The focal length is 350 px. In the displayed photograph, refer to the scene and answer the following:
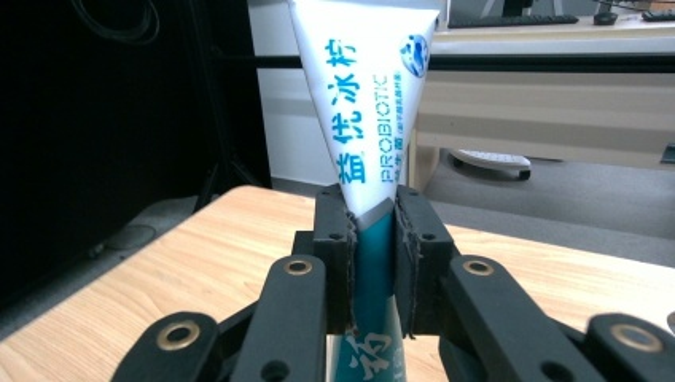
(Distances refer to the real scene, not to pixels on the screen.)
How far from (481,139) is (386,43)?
1350mm

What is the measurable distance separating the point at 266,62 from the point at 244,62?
109 millimetres

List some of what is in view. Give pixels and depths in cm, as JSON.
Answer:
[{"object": "white-and-teal toothpaste tube", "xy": [371, 120], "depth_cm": 8.8}]

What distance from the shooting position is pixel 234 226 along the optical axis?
1.510 ft

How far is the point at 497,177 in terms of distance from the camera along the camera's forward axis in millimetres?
1806

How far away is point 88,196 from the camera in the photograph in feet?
4.093

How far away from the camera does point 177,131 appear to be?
4.812 ft

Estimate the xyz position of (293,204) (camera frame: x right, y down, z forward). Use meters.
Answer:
(-0.062, 0.020, 0.501)

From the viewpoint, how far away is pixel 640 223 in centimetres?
137.8

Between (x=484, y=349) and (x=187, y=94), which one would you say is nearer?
(x=484, y=349)

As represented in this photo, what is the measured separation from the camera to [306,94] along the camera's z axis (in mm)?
1531

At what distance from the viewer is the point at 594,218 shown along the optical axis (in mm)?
1426

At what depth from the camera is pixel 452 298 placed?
68 mm

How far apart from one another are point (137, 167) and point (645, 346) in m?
1.570

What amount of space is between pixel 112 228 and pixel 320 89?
5.101 feet

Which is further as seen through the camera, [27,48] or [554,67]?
[27,48]

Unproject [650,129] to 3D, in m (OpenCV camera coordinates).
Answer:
(0.969, -0.189, 1.062)

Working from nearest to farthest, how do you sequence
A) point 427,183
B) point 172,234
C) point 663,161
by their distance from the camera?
1. point 172,234
2. point 663,161
3. point 427,183
